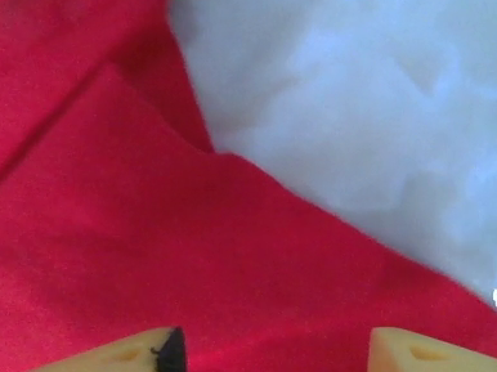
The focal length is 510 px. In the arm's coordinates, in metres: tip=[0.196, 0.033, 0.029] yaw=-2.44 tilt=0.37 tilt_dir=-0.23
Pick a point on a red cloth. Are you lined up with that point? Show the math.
Red cloth: at (54, 213)
Spot straight below the gripper: (297, 302)
Error right in the image ≈ -0.061 m
Error up in the image ≈ 0.018 m
Image right, in the arm's axes = (cos(yaw), sin(yaw)) = (cos(-2.44), sin(-2.44)) = (-0.764, -0.645)
Image up, in the arm's axes = (-sin(yaw), cos(yaw)) = (0.645, -0.764)
Move = error right × image right + error up × image up = -0.061 × (-0.764, -0.645) + 0.018 × (0.645, -0.764) = (0.058, 0.026) m
New position = tip + move = (0.196, 0.033) + (0.058, 0.026) = (0.254, 0.059) m
Distance to move = √(0.058² + 0.026²) = 0.064 m
Lined up (within 0.02 m)? 0.064 ≥ 0.02, so no
